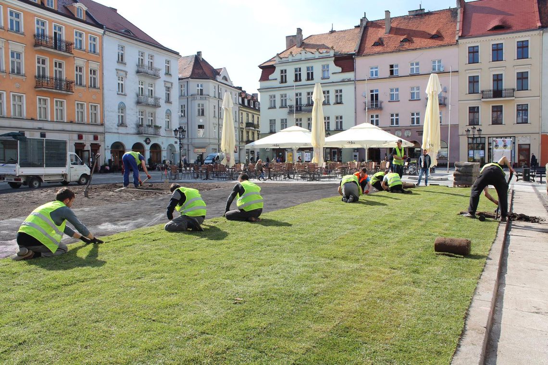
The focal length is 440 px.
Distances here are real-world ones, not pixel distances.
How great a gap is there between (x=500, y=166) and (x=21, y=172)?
20771 mm

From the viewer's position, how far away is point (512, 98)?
140 feet

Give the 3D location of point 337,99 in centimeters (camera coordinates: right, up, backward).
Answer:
(734, 963, -5153)

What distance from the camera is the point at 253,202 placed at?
908 centimetres

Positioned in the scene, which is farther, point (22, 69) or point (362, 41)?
point (362, 41)

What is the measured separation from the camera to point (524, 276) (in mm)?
5684

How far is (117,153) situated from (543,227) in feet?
131

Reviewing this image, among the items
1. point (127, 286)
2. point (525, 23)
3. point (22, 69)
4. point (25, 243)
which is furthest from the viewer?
point (525, 23)

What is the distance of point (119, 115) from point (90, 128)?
4.16 meters

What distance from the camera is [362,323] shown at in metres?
3.92

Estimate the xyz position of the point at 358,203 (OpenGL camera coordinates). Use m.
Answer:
(2.36, -0.59, -12.33)

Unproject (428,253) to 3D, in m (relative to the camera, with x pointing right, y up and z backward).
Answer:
(2.29, -1.05, -6.57)

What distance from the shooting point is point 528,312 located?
4453mm

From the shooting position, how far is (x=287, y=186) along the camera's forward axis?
65.6 ft

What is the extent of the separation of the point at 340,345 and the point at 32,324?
103 inches

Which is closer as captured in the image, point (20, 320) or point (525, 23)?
point (20, 320)

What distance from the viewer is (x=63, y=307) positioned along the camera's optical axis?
13.9ft

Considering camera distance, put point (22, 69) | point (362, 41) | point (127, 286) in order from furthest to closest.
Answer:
point (362, 41), point (22, 69), point (127, 286)

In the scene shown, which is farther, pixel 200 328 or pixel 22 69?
pixel 22 69

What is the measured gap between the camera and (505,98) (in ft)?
140

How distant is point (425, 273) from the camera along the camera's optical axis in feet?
18.0

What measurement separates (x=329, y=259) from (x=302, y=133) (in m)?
21.6

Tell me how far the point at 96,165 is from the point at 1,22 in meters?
12.8
